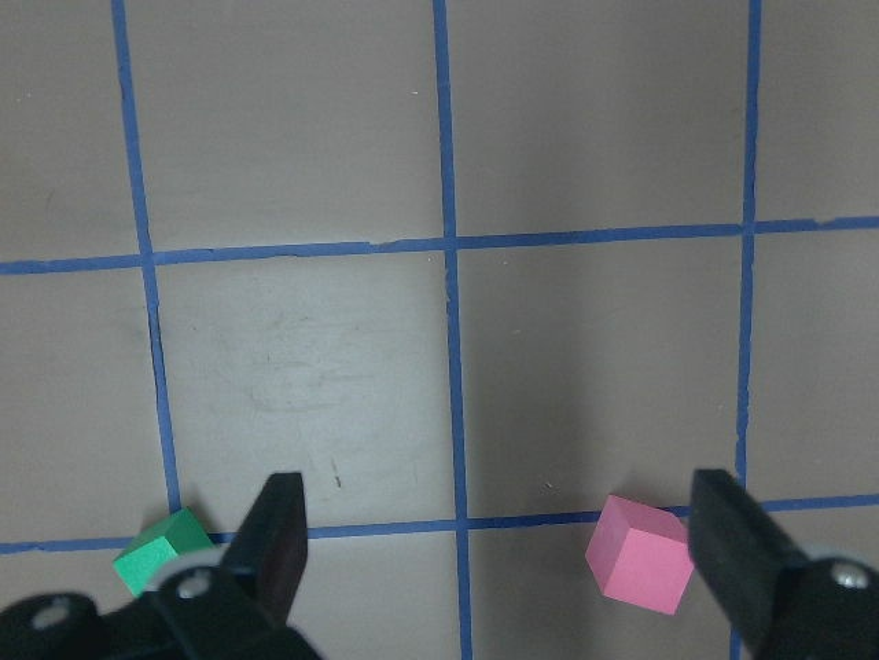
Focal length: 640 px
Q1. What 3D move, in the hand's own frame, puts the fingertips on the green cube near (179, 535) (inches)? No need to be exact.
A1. 9 inches left, 8 inches down and 12 inches forward

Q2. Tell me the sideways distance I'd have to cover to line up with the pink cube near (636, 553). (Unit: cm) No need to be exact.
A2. 12 centimeters right

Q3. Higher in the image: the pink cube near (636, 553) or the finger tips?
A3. The finger tips

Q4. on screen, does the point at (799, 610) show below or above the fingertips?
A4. Below

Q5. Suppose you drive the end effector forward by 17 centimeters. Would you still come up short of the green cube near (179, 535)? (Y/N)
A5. Y

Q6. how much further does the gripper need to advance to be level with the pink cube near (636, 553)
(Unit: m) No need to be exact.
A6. About 0.30 meters

